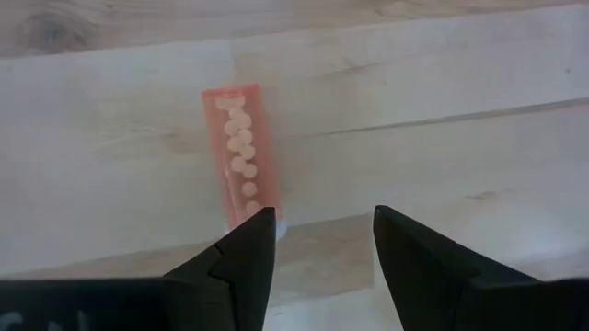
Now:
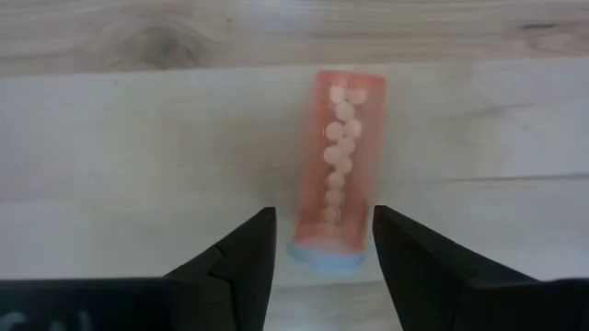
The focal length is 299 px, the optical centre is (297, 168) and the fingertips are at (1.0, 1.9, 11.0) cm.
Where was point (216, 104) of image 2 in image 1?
[112, 83]
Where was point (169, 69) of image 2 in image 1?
[61, 53]
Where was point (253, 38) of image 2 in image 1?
[135, 21]
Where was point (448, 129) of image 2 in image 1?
[321, 89]
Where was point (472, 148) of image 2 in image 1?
[345, 104]
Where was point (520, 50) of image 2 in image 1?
[370, 17]
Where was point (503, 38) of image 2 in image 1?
[354, 8]
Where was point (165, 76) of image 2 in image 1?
[58, 60]
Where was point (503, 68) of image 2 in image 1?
[359, 33]
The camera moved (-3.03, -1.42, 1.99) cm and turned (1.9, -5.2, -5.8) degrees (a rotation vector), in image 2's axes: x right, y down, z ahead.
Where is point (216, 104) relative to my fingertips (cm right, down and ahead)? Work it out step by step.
Same point in image 1: (112, 83)
Lens distortion: small
Without the rotation = (112, 83) rotated by (-1.9, 5.2, 5.8) degrees = (157, 82)
Disparity in x = 157 - 216 = -59 px
Pixels from centre = 157 - 297 = -140 px
Depth = (focal length * move right - pixels from centre * move ahead) / disparity = (299 * (-3.03) - (-140) * 1.99) / (-59) = (-905.97 - (-278.6)) / (-59) = -627.37 / (-59) = 10.6 cm
Right of the camera = (x - centre x) * depth / focal length = (216 - 297) * 10.6 / 299 = -2.9 cm
Down from the camera = (y - centre y) * depth / focal length = (104 - 168) * 10.6 / 299 = -2.3 cm
Offset = (right, down, depth) - fingertips = (-2.9, -2.3, 10.6) - (1.0, 1.9, 11.0) = (-3.9, -4.2, -0.4) cm
Would closing now pinch that exact spot? no
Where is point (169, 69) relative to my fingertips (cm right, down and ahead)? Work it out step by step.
Same point in image 1: (61, 53)
Lens distortion: small
Without the rotation = (61, 53) rotated by (-1.9, 5.2, 5.8) degrees = (116, 51)
Disparity in x = 116 - 169 = -53 px
Pixels from centre = 116 - 297 = -181 px
Depth = (focal length * move right - pixels from centre * move ahead) / disparity = (299 * (-3.03) - (-181) * 1.99) / (-53) = (-905.97 - (-360.19)) / (-53) = -545.78 / (-53) = 10.3 cm
Right of the camera = (x - centre x) * depth / focal length = (169 - 297) * 10.3 / 299 = -4.4 cm
Down from the camera = (y - centre y) * depth / focal length = (69 - 168) * 10.3 / 299 = -3.4 cm
Offset = (right, down, depth) - fingertips = (-4.4, -3.4, 10.3) - (1.0, 1.9, 11.0) = (-5.4, -5.3, -0.7) cm
Would closing now pinch that exact spot? no
